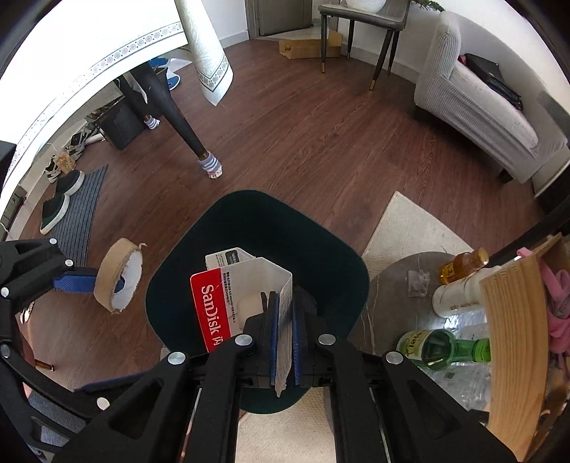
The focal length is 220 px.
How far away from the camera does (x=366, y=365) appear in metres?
0.071

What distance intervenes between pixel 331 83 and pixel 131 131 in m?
1.001

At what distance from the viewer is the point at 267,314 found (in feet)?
0.315

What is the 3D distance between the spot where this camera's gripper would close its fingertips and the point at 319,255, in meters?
0.186

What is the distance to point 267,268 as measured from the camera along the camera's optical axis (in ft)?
0.427

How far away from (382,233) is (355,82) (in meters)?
0.903

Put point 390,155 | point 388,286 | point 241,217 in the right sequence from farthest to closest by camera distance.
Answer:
point 390,155 → point 388,286 → point 241,217

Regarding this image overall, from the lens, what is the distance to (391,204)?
587mm

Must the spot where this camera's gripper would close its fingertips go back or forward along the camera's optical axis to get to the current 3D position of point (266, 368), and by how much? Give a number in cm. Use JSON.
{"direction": "back", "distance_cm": 6.1}

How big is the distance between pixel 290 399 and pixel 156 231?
1.910 ft

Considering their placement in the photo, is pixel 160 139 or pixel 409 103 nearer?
pixel 160 139

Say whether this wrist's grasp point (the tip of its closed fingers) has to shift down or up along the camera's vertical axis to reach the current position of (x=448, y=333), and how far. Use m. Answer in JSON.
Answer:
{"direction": "down", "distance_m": 0.092}

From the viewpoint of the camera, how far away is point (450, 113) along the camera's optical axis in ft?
1.913

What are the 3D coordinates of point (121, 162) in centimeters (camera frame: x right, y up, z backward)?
(-70.7, 33.8, -71.0)

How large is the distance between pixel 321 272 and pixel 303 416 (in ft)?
1.135

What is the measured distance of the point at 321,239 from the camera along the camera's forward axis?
0.879ft

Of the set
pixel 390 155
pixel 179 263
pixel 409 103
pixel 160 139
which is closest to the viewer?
pixel 179 263

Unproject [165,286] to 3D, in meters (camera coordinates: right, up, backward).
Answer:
(-0.155, -0.060, -0.252)

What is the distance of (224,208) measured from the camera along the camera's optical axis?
0.910ft

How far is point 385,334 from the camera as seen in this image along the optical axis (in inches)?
13.07

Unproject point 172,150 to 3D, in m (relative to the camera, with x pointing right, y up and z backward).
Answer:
(-0.429, 0.344, -0.708)

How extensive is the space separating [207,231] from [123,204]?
59.1 centimetres

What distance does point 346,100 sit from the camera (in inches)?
32.10

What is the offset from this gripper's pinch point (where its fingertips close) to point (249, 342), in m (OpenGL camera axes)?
(-0.014, -0.002, 0.053)

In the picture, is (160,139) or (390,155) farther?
(160,139)

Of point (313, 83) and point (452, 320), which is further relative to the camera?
point (313, 83)

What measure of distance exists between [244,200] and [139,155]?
763 millimetres
